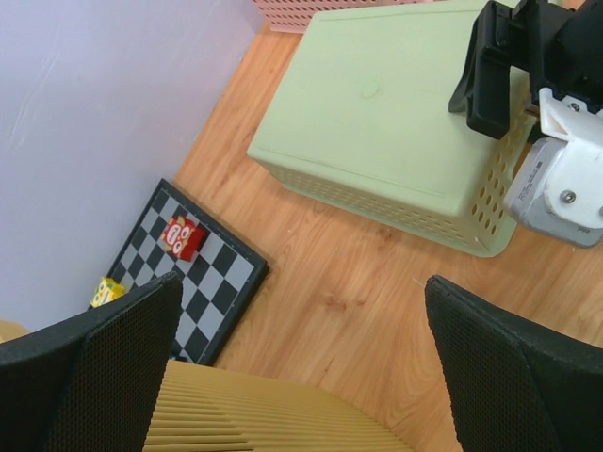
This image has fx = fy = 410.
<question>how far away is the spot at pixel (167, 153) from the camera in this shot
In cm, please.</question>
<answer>69.2 cm, roughly.</answer>
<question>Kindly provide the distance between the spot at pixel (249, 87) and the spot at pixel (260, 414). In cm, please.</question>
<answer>Approximately 53.3 cm.</answer>
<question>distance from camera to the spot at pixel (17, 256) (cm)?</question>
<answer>The depth is 60.9 cm.</answer>
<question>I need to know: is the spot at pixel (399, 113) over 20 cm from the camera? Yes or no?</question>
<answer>yes</answer>
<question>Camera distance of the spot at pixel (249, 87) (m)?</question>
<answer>Depth: 0.663 m.</answer>
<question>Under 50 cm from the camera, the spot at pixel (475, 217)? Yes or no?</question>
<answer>yes</answer>
